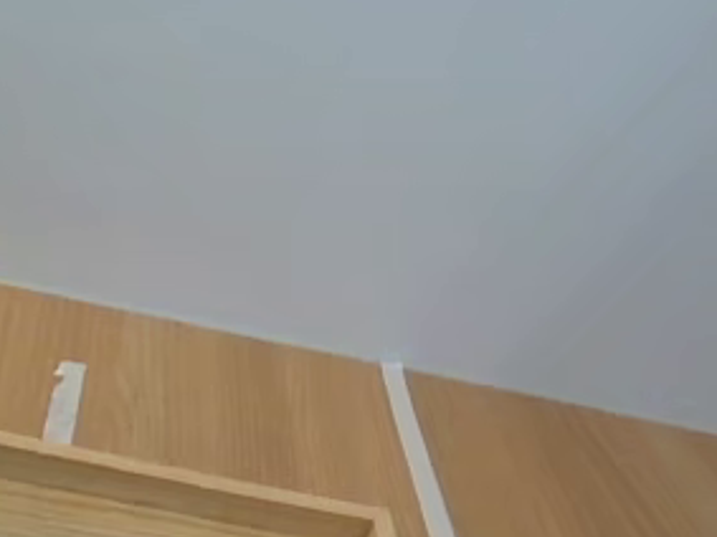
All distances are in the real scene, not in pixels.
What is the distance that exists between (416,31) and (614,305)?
0.182 metres

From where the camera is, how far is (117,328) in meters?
0.478

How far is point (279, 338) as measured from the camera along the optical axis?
0.516 meters

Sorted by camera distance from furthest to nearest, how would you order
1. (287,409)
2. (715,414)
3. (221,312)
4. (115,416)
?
(715,414)
(221,312)
(287,409)
(115,416)

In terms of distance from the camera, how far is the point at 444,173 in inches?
19.18

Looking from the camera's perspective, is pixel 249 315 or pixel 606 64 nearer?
pixel 606 64

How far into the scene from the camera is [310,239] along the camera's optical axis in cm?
49.3

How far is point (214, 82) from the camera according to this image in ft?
1.479

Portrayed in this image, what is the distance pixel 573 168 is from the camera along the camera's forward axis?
49.5 cm

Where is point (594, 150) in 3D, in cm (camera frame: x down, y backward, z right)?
(-5.5, -49.2, 10.9)

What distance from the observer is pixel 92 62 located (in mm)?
438

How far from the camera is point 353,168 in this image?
479mm

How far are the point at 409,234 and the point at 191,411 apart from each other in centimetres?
14.3

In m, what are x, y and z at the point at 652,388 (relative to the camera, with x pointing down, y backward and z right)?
(0.067, -0.561, 0.157)

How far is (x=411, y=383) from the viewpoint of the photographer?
522mm

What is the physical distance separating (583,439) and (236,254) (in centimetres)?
20.4

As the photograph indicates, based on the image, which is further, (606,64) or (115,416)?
(606,64)

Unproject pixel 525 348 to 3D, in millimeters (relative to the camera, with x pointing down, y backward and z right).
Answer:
(43, -538, 86)

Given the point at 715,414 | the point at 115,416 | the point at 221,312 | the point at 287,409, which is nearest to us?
the point at 115,416

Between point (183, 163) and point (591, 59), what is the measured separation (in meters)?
0.191

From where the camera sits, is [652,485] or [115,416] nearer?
[115,416]

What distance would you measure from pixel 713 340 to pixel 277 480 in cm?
26.5

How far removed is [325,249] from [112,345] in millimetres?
116
